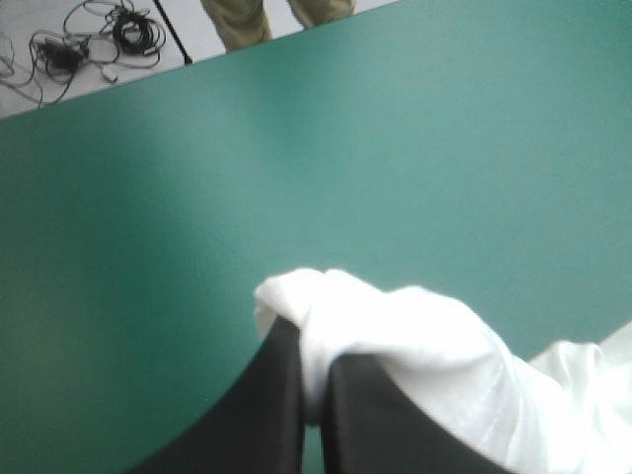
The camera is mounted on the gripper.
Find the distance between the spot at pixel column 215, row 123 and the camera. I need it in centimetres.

Roughly 59.7 cm from the viewpoint.

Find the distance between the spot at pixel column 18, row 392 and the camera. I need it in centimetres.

Roughly 42.6 cm from the viewpoint.

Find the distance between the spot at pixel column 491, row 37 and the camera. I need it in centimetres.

Roughly 66.2 cm from the viewpoint.

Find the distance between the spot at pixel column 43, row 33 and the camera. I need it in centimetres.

Roughly 196.7 cm from the viewpoint.

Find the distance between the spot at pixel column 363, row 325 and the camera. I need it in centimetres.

Roughly 10.1 cm from the viewpoint.

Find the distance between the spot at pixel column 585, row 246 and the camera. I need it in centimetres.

Roughly 48.3 cm from the viewpoint.

